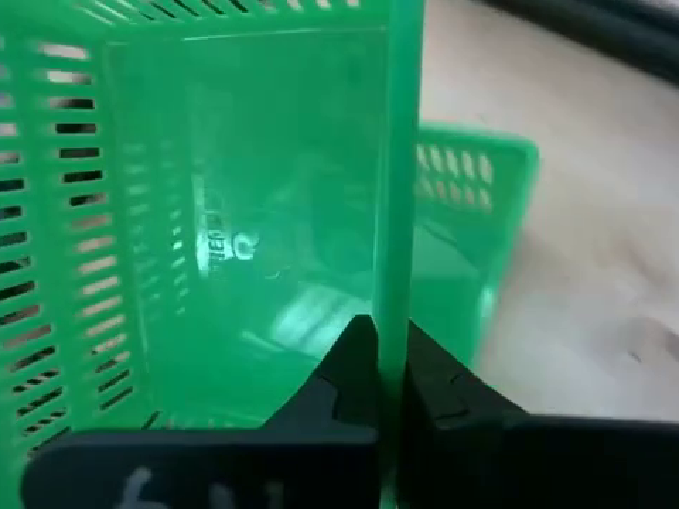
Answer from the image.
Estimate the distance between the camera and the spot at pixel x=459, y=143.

Maybe 19.7 cm.

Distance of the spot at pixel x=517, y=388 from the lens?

That's 20.0 cm.

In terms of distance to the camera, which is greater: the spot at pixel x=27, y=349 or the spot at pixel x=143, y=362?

The spot at pixel x=143, y=362 is more distant.

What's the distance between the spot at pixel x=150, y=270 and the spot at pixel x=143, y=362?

3.6 cm or so.

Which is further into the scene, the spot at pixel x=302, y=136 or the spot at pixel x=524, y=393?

Looks like the spot at pixel x=524, y=393.

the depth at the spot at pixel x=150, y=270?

Maybe 16.9 cm.

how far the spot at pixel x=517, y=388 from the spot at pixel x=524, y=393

Close to 0.4 cm.

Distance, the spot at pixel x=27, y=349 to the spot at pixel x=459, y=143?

Just about 17.5 cm.

